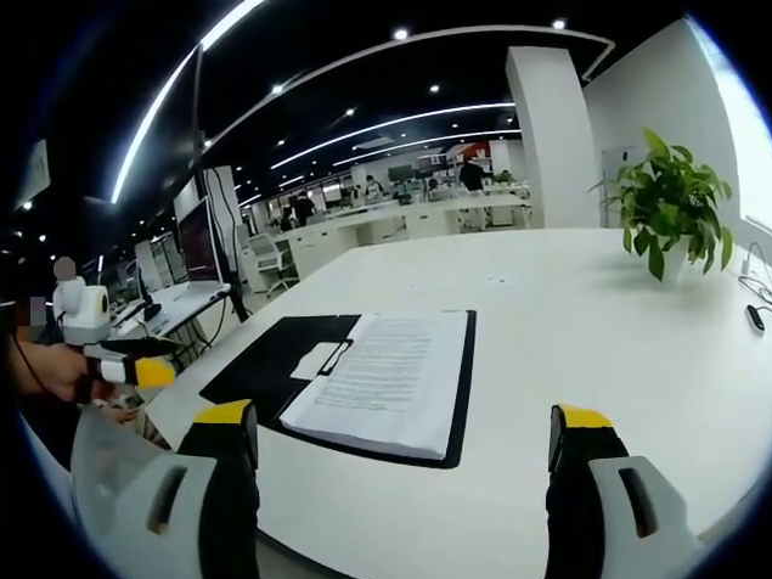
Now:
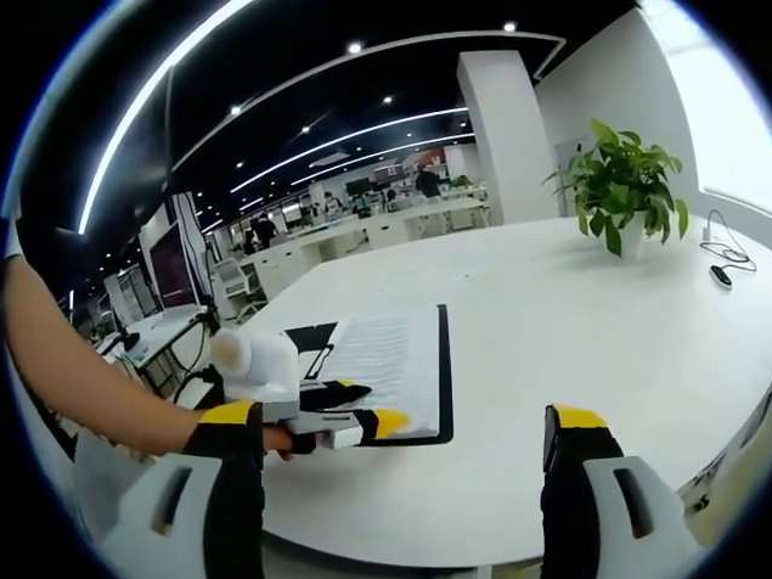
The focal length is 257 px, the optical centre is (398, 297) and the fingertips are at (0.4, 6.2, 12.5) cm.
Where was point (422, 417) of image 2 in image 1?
[431, 434]
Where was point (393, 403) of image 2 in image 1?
[403, 410]
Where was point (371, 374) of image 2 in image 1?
[386, 376]
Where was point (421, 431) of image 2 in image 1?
[427, 451]
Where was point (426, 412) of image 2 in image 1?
[435, 430]
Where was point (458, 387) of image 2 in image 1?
[475, 405]
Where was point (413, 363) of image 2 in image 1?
[432, 370]
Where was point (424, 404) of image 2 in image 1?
[436, 419]
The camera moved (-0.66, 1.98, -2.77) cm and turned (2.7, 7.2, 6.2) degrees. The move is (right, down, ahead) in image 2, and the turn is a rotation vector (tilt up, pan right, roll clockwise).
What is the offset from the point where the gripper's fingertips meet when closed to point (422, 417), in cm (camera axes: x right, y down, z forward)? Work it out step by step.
In image 1: (431, 434)
Lens distortion: too large to triangulate
Depth by eye ≈ 26.1 cm
Right of the camera ≈ 2.7 cm
Down from the camera ≈ 13.3 cm
From the fingertips = (right, down, depth) − fingertips = (2.7, 13.3, 26.1) − (0.4, 6.2, 12.5) = (2.3, 7.1, 13.6) cm
Between the fingers? no
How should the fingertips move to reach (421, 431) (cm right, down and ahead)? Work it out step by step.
In image 1: (427, 451)
Lens distortion: too large to triangulate
Depth by eye ≈ 24.9 cm
Right of the camera ≈ 2.5 cm
Down from the camera ≈ 14.4 cm
From the fingertips = (right, down, depth) − fingertips = (2.5, 14.4, 24.9) − (0.4, 6.2, 12.5) = (2.1, 8.2, 12.4) cm
Between the fingers? no
